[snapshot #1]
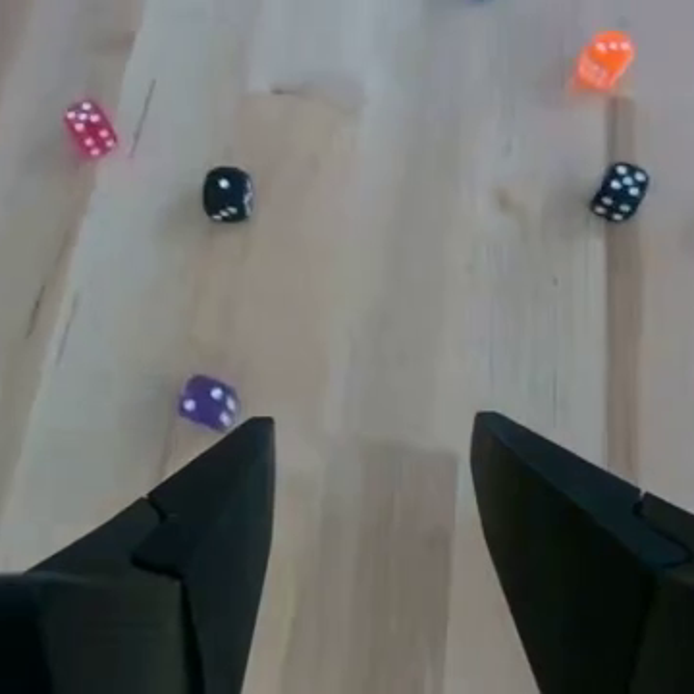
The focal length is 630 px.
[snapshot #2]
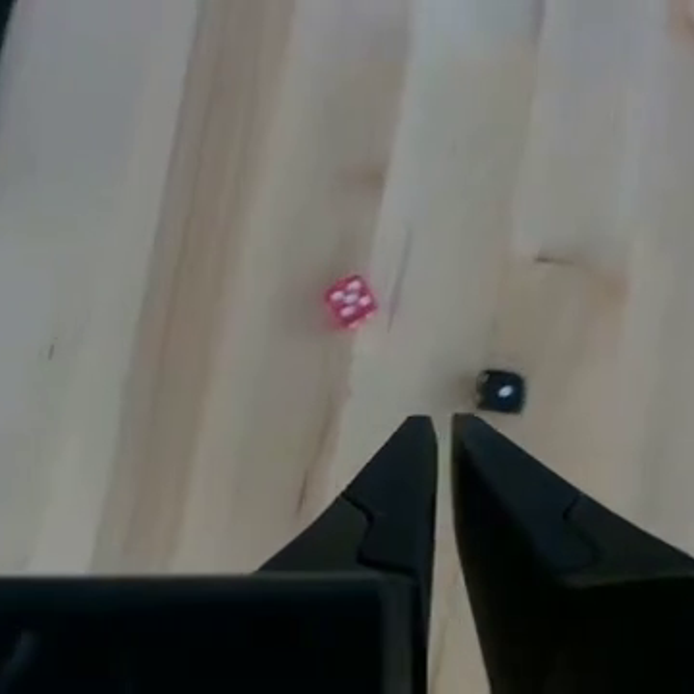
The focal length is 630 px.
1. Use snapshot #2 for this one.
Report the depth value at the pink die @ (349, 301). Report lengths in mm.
202 mm
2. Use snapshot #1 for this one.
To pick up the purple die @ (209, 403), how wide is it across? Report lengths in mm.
18 mm
